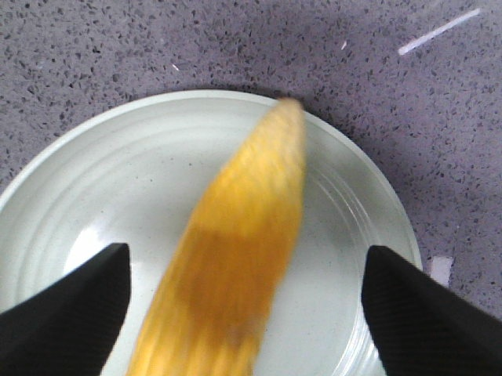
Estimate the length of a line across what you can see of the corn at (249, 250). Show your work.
Real size ≈ 4.4 cm
Endpoints: (186, 229), (287, 263)
Apparent size = √((287 - 186)² + (263 - 229)²) = 107 px
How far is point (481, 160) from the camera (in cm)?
21.4
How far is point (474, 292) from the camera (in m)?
0.22
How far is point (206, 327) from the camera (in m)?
0.14
